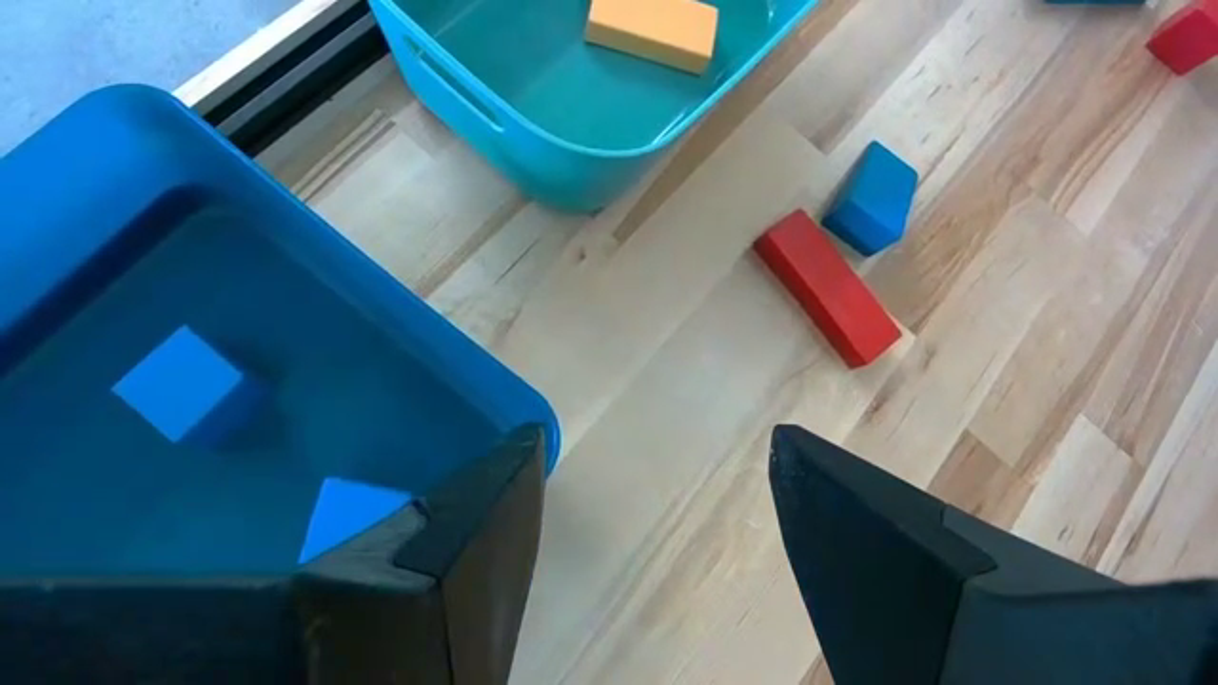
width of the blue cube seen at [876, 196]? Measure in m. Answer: 0.034 meters
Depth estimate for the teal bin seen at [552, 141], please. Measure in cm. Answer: 19.8 centimeters
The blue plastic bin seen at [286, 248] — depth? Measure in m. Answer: 0.249 meters
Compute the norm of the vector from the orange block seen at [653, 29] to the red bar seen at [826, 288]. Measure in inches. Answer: 5.7 inches
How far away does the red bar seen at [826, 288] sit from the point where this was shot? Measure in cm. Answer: 27.7 centimeters
